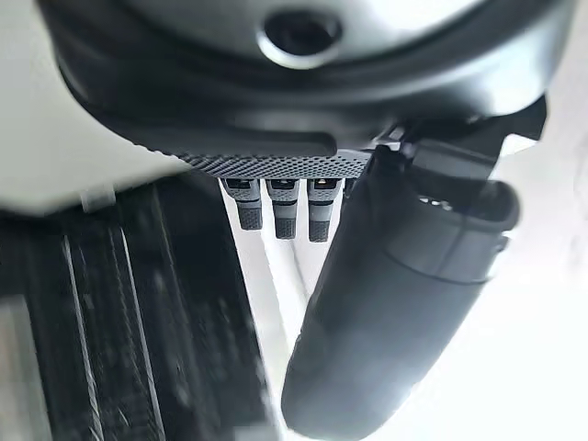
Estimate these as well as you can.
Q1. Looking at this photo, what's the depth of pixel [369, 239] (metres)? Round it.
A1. about 0.06 m

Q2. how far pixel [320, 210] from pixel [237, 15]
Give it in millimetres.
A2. about 131 mm

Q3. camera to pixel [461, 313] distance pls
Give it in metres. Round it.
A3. about 0.07 m

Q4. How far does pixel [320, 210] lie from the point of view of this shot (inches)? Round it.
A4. about 7 in

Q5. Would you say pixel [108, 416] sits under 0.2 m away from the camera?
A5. no

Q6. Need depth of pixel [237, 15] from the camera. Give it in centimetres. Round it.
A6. about 4 cm

